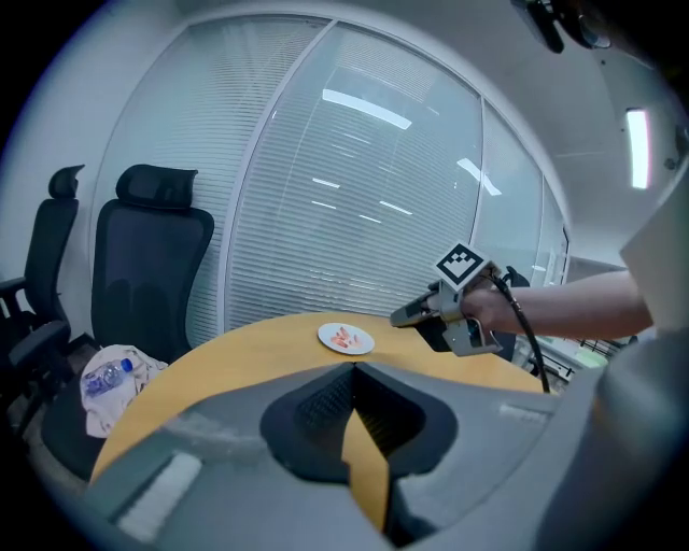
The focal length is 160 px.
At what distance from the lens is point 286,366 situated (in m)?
0.28

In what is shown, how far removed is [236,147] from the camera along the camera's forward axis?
43.7 cm

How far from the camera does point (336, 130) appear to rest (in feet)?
1.68

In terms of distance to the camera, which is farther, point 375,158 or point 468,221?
point 468,221

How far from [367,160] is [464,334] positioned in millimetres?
669

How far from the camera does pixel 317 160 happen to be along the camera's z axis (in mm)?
529

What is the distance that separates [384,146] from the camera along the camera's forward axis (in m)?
0.56

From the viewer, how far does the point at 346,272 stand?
0.66 meters

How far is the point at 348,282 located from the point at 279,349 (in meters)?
0.40

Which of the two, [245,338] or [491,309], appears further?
[245,338]

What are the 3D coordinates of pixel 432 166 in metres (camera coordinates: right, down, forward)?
(0.399, -0.520, 0.623)

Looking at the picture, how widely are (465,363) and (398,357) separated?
0.24 metres

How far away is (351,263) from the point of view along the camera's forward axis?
0.65 m

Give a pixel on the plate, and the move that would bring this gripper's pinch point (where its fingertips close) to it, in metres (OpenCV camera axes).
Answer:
[346,338], offset (-0.011, 0.114, 0.311)

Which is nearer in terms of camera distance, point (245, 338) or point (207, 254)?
point (245, 338)

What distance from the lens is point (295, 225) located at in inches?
22.55

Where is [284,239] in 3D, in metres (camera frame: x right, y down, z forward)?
(-0.233, -0.140, 0.576)

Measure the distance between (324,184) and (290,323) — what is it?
0.50 meters
